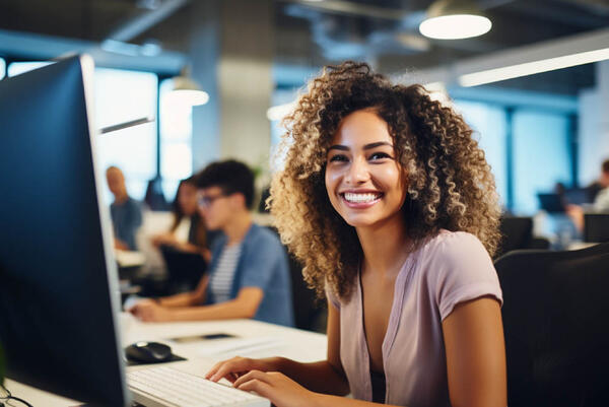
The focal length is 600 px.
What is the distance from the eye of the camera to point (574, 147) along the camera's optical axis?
1166 cm

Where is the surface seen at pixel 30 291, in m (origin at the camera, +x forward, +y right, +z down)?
(0.75, -0.34, 0.11)

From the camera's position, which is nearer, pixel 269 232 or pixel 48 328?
pixel 48 328

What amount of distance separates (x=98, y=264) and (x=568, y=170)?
1239 centimetres

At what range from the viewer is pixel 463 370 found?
3.48 ft

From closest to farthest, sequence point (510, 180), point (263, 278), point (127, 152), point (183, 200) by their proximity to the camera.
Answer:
point (263, 278) → point (183, 200) → point (127, 152) → point (510, 180)

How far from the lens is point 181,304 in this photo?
2746 millimetres

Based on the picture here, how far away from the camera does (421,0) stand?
7.51m

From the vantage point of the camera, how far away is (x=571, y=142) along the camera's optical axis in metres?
12.0

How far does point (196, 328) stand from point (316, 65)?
288 inches

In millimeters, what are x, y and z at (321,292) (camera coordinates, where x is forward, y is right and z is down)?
(1571, 44, 233)

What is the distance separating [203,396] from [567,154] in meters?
12.3

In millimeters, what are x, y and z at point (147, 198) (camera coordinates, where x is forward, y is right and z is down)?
(6336, -1652, -53)

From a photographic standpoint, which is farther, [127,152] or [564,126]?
[564,126]

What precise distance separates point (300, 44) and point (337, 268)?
825 centimetres

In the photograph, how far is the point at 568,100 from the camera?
1128 centimetres

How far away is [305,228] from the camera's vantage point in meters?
1.54

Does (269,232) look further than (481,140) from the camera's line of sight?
Yes

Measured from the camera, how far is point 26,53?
27.8ft

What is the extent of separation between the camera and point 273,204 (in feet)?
5.30

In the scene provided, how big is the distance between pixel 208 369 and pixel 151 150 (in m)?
8.27

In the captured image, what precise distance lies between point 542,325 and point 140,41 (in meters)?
7.85

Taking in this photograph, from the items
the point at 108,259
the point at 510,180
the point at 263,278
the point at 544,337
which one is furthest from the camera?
the point at 510,180
